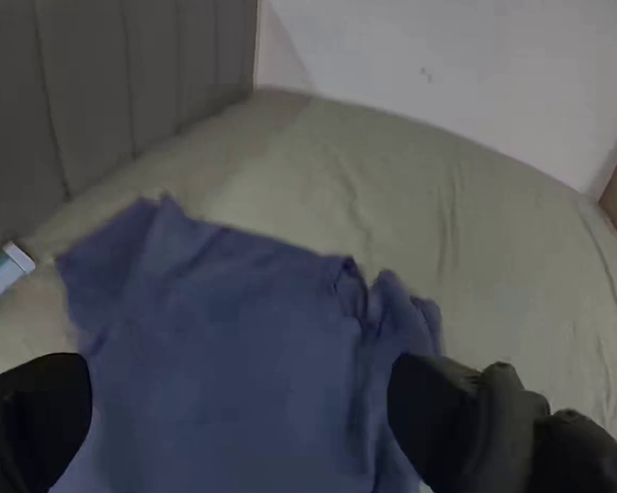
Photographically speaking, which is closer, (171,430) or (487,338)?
(171,430)

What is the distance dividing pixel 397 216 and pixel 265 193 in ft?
0.696

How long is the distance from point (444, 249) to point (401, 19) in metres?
0.784

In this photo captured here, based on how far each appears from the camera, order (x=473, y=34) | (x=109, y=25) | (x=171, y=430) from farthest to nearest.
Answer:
(x=473, y=34)
(x=109, y=25)
(x=171, y=430)

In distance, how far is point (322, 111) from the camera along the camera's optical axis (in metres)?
0.829

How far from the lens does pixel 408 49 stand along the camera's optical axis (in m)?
0.819

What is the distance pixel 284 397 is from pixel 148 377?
11.7 centimetres

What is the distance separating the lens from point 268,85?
0.992 m

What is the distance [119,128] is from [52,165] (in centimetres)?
14.7

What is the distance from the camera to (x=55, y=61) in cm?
24.1

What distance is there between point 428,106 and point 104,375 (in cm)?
110.0

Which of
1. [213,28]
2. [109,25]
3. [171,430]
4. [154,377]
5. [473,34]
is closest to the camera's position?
[171,430]

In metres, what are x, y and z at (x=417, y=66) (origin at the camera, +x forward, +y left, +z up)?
(0.849, -0.388, 0.568)

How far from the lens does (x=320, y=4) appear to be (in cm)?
77.3

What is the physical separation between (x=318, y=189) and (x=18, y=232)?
1.542 ft

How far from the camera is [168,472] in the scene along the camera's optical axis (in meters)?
0.167

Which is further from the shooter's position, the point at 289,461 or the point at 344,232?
the point at 344,232

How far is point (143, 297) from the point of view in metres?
0.276

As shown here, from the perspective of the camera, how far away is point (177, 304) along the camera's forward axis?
28.2 cm

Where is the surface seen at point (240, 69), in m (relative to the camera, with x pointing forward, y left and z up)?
(0.789, 0.185, 0.533)

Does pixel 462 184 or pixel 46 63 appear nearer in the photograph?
pixel 46 63

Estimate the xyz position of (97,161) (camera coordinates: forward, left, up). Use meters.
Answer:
(0.394, 0.339, 0.137)

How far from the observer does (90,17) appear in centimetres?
25.8
